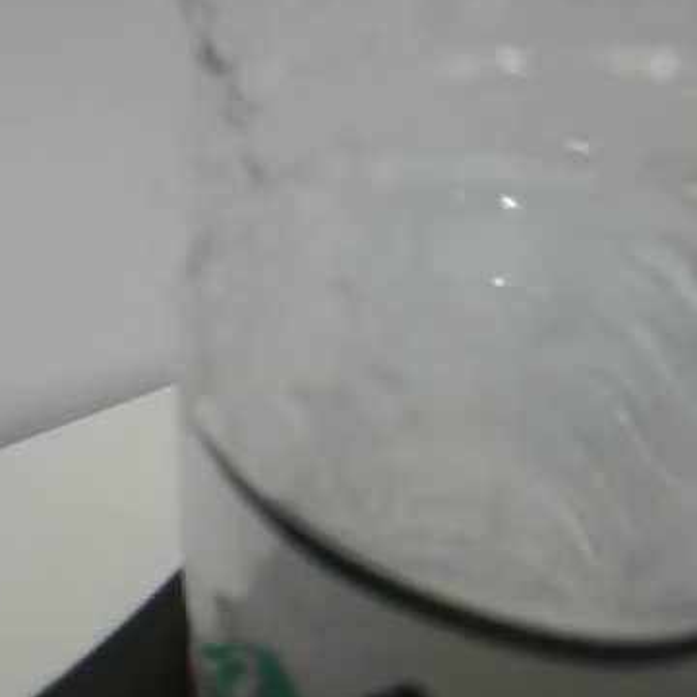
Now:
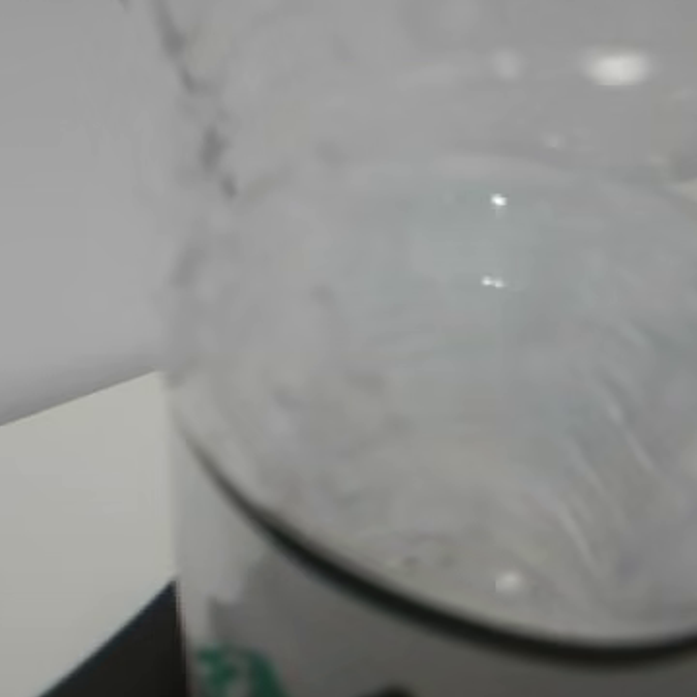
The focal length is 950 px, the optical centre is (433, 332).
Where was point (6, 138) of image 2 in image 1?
[45, 159]
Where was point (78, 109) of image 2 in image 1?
[113, 130]
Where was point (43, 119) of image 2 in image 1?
[80, 140]
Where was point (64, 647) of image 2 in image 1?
hidden
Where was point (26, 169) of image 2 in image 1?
[64, 188]
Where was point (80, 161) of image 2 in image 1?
[115, 179]
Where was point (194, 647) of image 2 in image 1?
on the gripper
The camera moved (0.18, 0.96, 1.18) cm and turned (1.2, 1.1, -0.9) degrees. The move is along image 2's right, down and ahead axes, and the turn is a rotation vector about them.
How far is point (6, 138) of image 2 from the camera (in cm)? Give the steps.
Match in image 1: (45, 159)
Lens distortion: small
Corrected for the turn = (45, 159) rotated by (-1.2, -1.1, 0.9) degrees = (28, 172)
Shift in y = 172 - 138 = 34 px
Pixels from centre = 172 - 332 = -160 px
Depth = (focal length * move down - pixels from centre * move ahead) / shift = (950 * 0.96 - (-160) * 1.18) / 34 = (912 - (-188.8)) / 34 = 1100.8 / 34 = 32.4 cm
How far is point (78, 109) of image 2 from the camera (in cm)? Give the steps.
Match in image 1: (113, 130)
Lens distortion: small
Corrected for the turn = (113, 130) rotated by (-1.2, -1.1, 0.9) degrees = (97, 144)
Shift in y = 144 - 109 = 35 px
Pixels from centre = 144 - 332 = -188 px
Depth = (focal length * move down - pixels from centre * move ahead) / shift = (950 * 0.96 - (-188) * 1.18) / 35 = (912 - (-221.84)) / 35 = 1133.84 / 35 = 32.4 cm
